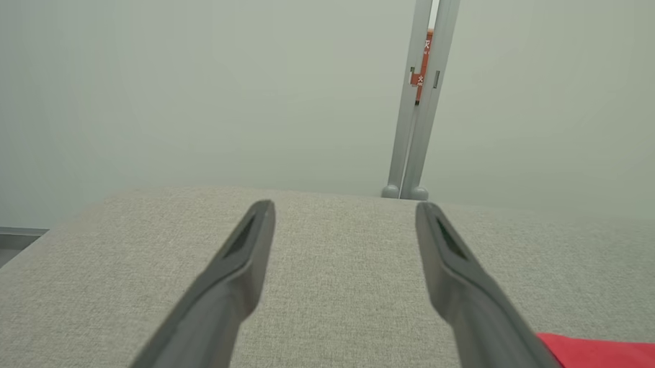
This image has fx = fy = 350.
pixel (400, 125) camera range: 0.767m
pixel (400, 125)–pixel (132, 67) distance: 0.562m
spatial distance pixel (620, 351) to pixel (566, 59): 0.665m
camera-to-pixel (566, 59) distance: 0.701m
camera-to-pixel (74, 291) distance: 0.296m
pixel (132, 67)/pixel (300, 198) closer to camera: Pixel (300, 198)
